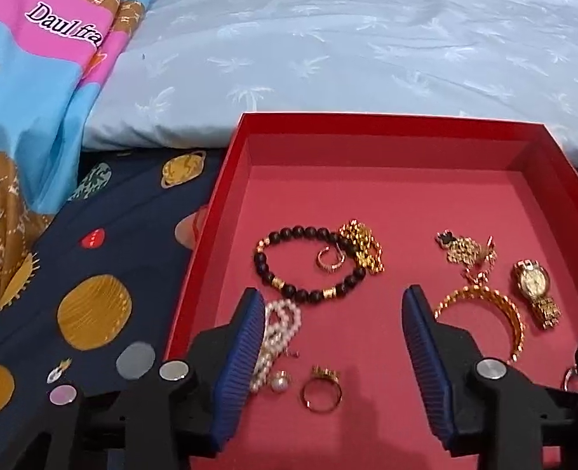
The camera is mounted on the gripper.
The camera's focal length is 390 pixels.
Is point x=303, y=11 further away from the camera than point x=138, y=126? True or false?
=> true
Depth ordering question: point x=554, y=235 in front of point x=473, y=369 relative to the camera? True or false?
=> false
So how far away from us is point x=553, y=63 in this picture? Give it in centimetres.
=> 37.1 cm
